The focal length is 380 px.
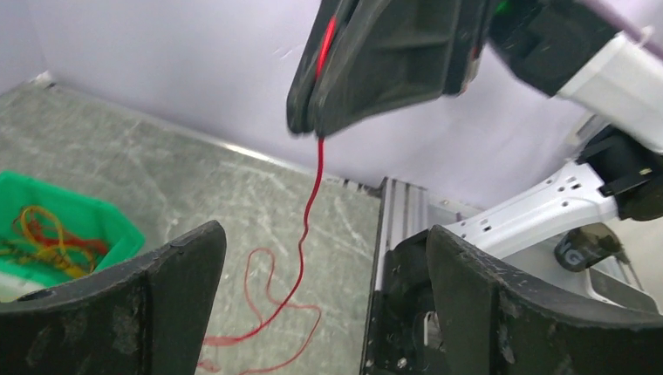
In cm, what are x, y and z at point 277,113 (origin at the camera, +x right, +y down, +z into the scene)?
(-10.3, -14.2, 72.8)

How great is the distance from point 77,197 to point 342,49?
49.3 cm

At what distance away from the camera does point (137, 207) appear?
581 mm

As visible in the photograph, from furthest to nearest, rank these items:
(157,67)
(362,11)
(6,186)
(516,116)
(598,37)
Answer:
(157,67) > (516,116) > (6,186) > (598,37) > (362,11)

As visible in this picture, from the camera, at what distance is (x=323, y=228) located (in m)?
0.647

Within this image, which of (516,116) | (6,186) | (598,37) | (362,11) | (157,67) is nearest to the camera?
(362,11)

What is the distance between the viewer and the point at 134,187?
60.6cm

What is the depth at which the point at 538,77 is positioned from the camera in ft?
0.823

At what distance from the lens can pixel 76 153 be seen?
622 mm

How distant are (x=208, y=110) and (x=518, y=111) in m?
0.578

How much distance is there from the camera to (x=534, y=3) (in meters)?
0.219

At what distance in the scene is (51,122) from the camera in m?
0.655

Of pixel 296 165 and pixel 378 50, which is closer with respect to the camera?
pixel 378 50

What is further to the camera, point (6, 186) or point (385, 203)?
point (385, 203)

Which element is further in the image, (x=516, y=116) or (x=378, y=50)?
(x=516, y=116)

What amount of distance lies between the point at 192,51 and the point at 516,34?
0.591 m

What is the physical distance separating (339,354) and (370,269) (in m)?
0.152

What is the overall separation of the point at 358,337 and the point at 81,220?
0.403 m

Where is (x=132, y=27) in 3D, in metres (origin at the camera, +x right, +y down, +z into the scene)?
(-0.348, -0.280, 0.660)

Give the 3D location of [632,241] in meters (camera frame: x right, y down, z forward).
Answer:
(0.941, 0.168, 1.140)

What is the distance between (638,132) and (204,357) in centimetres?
51.5

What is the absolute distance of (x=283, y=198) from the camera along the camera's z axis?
0.673 meters

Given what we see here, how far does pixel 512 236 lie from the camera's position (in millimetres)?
422
